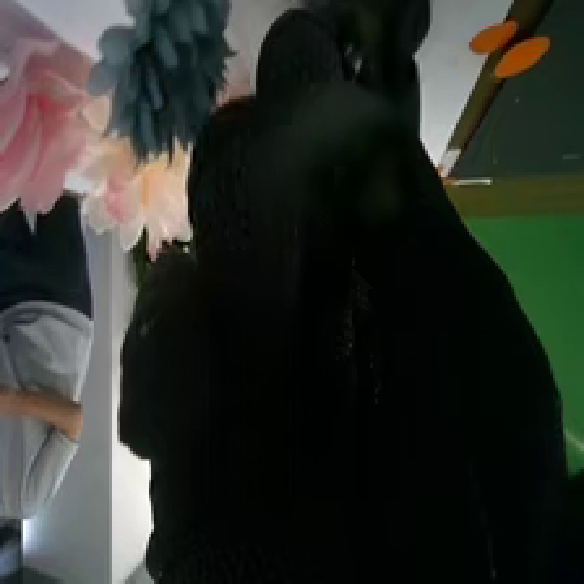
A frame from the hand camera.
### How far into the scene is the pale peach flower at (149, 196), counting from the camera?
I'd estimate 15.5 centimeters.

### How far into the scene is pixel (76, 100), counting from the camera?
I'd estimate 11.1 centimeters.

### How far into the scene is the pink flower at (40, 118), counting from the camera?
I'd estimate 10.2 centimeters.

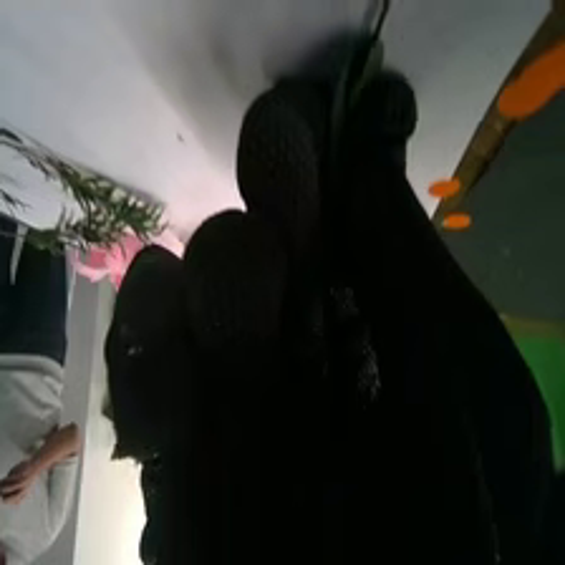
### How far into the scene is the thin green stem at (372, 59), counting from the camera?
I'd estimate 8.1 centimeters.

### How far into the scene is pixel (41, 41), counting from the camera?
I'd estimate 9.1 centimeters.

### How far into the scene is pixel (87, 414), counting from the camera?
I'd estimate 271.2 centimeters.

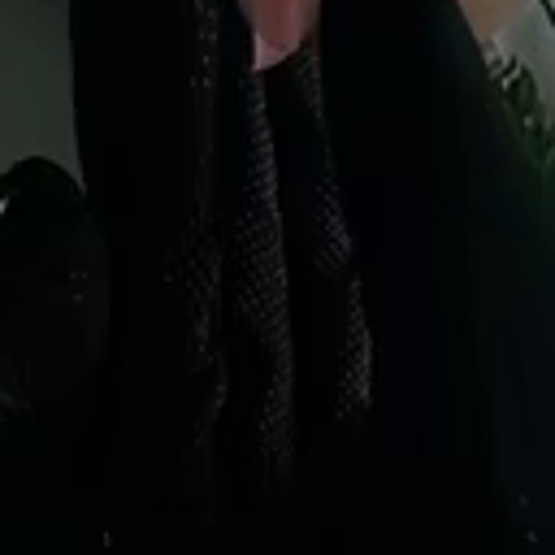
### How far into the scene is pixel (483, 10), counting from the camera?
I'd estimate 41.9 centimeters.

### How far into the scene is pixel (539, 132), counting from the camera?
I'd estimate 281.7 centimeters.

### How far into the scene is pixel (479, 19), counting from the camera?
I'd estimate 42.4 centimeters.

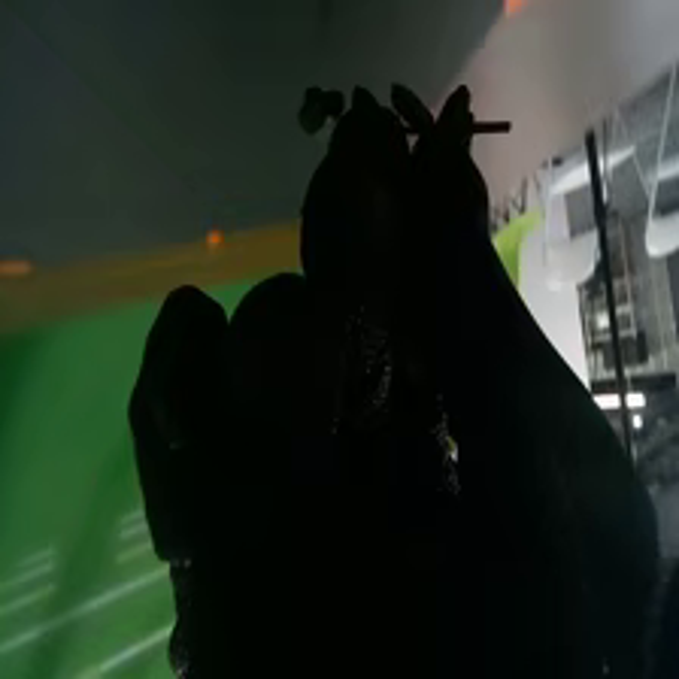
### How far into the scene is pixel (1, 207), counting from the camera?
I'd estimate 20.7 centimeters.

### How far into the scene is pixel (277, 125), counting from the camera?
I'd estimate 22.0 centimeters.

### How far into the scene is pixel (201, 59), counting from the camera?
I'd estimate 16.4 centimeters.

